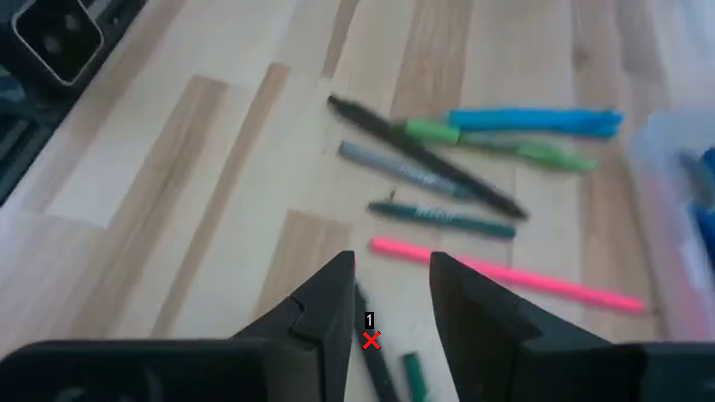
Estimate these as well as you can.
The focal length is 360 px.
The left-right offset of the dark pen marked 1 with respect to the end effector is 0.004 m left.
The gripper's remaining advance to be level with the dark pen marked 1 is 0.053 m.
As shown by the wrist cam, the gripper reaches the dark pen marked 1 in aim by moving down.
